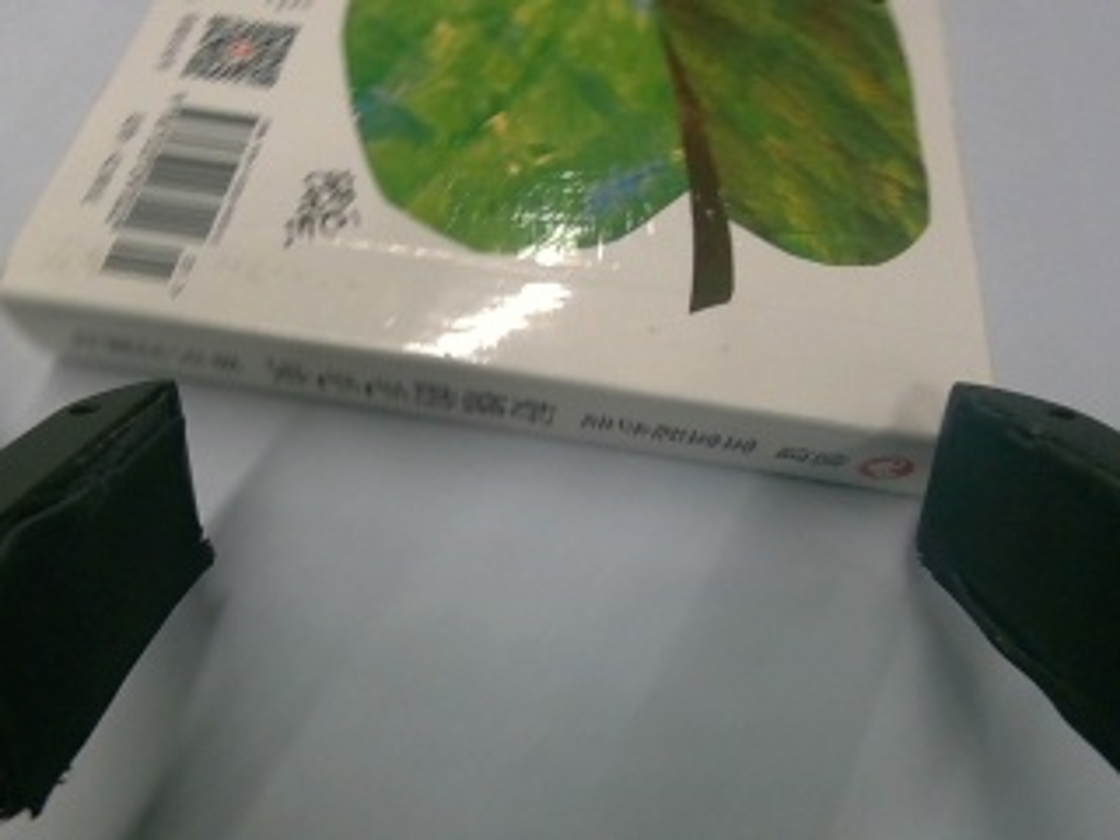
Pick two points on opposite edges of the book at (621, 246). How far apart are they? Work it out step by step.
Actual size ≈ 13.2 cm
Edge pixels: (15, 246), (971, 246)
Size in pixels = 971 − 15 = 956 px
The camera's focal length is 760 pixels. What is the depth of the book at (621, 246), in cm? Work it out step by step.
Distance = focal length × actual size ÷ size in pixels = 760 × 13.2 ÷ 956 = 10.5 cm
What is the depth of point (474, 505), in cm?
10.5
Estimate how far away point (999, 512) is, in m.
0.08
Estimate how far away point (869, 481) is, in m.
0.10
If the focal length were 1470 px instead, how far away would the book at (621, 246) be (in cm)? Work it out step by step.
Distance = focal length × actual size ÷ size in pixels = 1470 × 13.2 ÷ 956 = 20.3 cm
